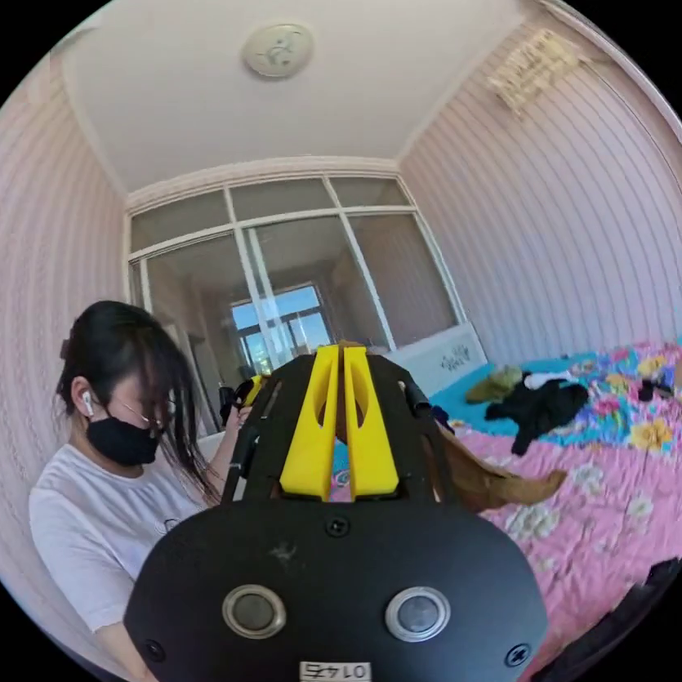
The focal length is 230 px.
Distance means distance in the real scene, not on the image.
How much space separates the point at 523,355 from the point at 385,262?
149.4cm

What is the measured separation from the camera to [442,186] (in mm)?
1714

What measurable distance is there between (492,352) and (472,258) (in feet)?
2.948

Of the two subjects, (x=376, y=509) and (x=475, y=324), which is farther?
(x=475, y=324)

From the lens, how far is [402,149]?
6.158ft

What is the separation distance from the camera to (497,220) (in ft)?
4.642

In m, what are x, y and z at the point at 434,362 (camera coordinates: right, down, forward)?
(0.777, 0.172, 1.800)

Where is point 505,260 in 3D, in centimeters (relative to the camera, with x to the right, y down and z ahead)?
(131.6, -65.0, 150.4)

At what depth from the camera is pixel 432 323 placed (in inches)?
79.64

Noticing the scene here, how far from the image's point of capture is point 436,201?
6.043 feet

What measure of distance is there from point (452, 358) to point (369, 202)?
167.4 cm

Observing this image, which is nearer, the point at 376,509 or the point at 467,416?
the point at 376,509

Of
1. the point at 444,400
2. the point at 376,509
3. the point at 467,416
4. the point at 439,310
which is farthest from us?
the point at 439,310

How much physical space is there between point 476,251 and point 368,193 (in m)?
1.178

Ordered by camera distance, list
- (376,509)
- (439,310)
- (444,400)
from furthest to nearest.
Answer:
1. (439,310)
2. (444,400)
3. (376,509)

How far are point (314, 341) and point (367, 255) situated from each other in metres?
0.913

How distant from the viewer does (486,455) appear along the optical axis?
807 millimetres

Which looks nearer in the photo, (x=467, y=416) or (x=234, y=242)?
(x=467, y=416)

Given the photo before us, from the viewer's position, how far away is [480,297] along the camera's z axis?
1849 millimetres

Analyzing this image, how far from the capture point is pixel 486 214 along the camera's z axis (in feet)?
4.846

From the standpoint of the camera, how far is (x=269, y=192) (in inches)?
66.44

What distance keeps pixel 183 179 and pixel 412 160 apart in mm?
2124

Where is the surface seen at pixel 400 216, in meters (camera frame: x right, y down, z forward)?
(0.609, -1.271, 2.115)
